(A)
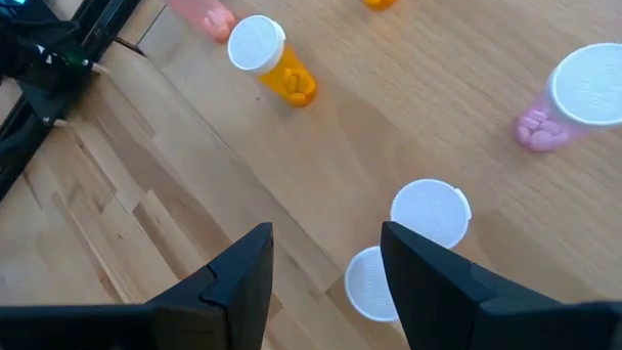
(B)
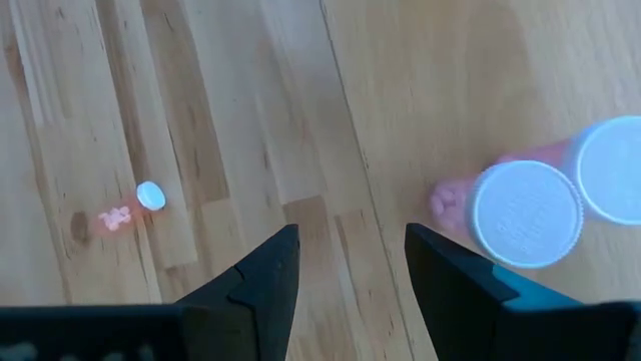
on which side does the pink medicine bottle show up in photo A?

right

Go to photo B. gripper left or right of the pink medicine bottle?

right

